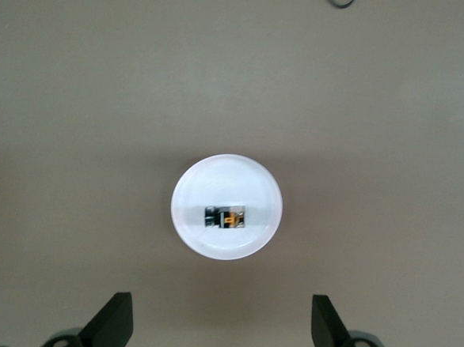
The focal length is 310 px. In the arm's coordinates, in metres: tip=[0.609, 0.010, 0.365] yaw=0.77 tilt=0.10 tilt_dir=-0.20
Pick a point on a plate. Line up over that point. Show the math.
Plate: at (228, 176)
Spot straight below the gripper: (223, 183)
Error right in the image: about 0.008 m
Error up in the image: about 0.011 m
Image right, in the arm's axes = (cos(yaw), sin(yaw)) = (cos(0.77), sin(0.77)) = (0.718, 0.696)
Image up, in the arm's axes = (-sin(yaw), cos(yaw)) = (-0.696, 0.718)
Move = error right * image right + error up * image up = 0.008 * (0.718, 0.696) + 0.011 * (-0.696, 0.718) = (-0.002, 0.013) m
Target = tip + move = (0.609, 0.010) + (-0.002, 0.013) = (0.607, 0.023) m
Distance to move = sqrt((-0.002)^2 + 0.013^2) = 0.013 m
Lined up to begin with (within 0.02 m)? 0.013 < 0.02, so yes
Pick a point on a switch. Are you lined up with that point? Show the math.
Switch: at (226, 217)
Spot straight below the gripper: (223, 183)
Error right in the image: about 0.003 m
Error up in the image: about -0.052 m
Image right, in the arm's axes = (cos(yaw), sin(yaw)) = (cos(0.77), sin(0.77)) = (0.718, 0.696)
Image up, in the arm's axes = (-sin(yaw), cos(yaw)) = (-0.696, 0.718)
Move = error right * image right + error up * image up = 0.003 * (0.718, 0.696) + (-0.052) * (-0.696, 0.718) = (0.038, -0.035) m
Target = tip + move = (0.609, 0.010) + (0.038, -0.035) = (0.647, -0.025) m
Distance to move = sqrt(0.038^2 + (-0.035)^2) = 0.052 m
Lined up (within 0.02 m)? 0.052 >= 0.02, so no
